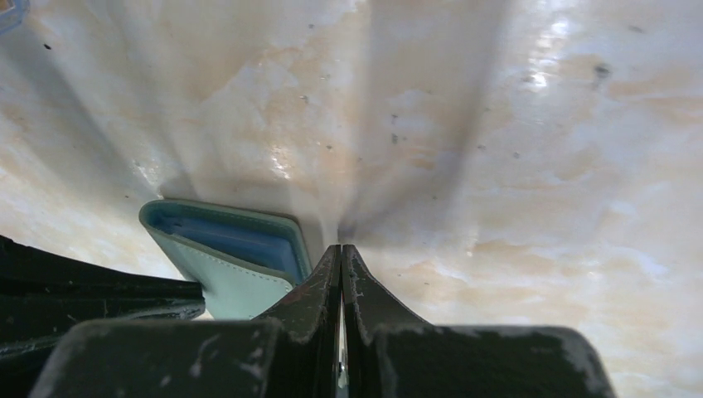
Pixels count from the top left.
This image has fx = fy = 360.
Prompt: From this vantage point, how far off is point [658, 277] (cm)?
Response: 12.3 cm, roughly.

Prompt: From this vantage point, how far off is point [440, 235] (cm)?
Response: 13.5 cm, roughly.

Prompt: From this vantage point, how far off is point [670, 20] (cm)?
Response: 7.0 cm, roughly.

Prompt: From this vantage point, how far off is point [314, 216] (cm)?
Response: 14.7 cm, roughly.

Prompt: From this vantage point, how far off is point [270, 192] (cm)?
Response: 14.2 cm, roughly.

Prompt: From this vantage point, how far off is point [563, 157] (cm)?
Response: 9.8 cm, roughly.

